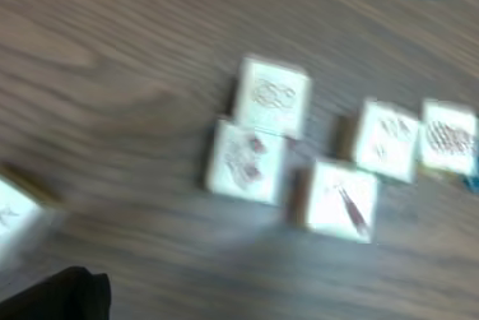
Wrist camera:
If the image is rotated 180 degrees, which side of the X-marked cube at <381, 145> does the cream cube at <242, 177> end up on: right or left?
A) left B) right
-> B
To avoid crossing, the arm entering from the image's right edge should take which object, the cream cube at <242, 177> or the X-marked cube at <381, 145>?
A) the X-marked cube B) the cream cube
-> A
